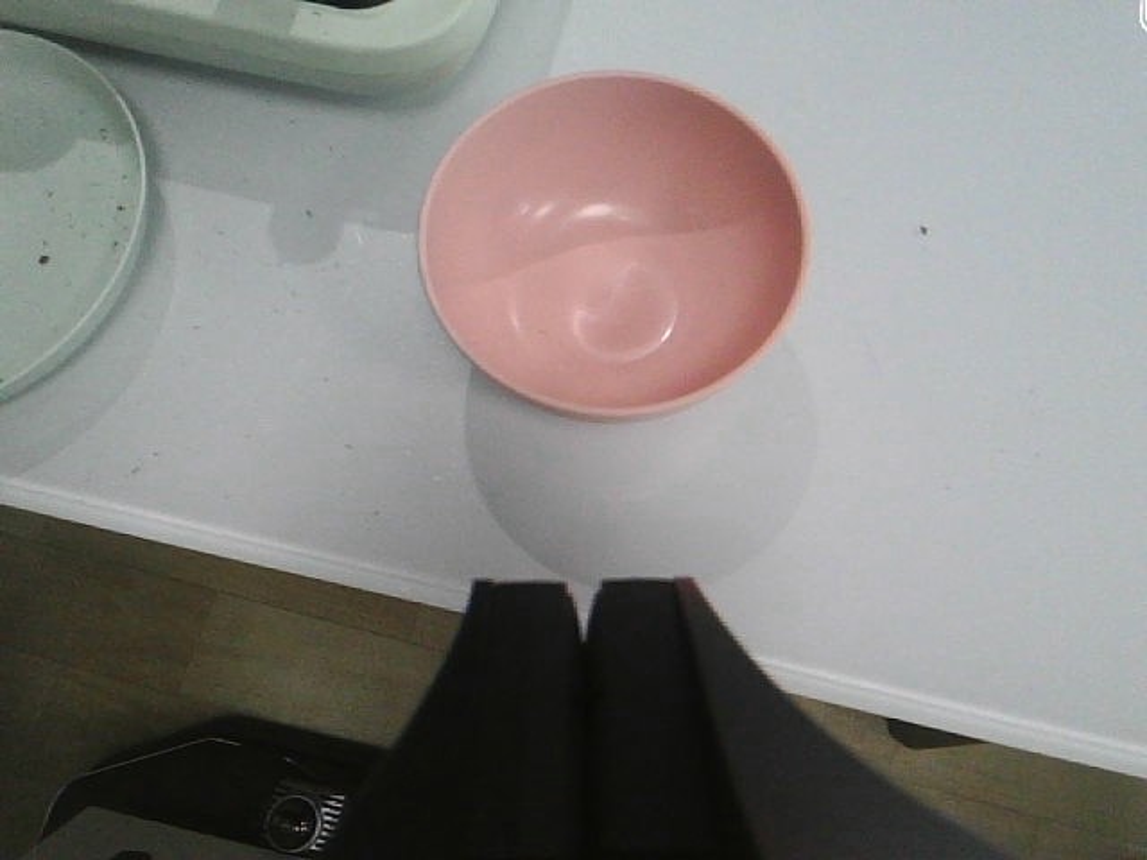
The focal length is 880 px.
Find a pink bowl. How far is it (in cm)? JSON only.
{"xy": [612, 249], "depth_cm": 35.8}
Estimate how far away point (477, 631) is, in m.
0.094
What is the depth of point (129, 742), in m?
1.051
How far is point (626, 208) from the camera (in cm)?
36.1
